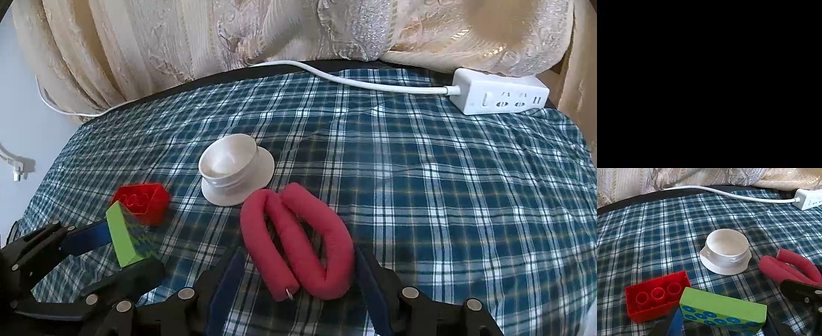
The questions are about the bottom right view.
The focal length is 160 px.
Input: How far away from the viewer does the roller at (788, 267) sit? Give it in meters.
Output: Somewhere near 0.171 meters.
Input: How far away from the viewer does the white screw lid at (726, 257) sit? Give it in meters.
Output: Somewhere near 0.173 meters.
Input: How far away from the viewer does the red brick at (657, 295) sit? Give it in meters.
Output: Somewhere near 0.140 meters.
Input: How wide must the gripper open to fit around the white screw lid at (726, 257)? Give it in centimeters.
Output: I'd put it at 5.8 centimeters.
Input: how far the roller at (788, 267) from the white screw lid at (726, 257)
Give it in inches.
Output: About 2.8 inches, straight-line.
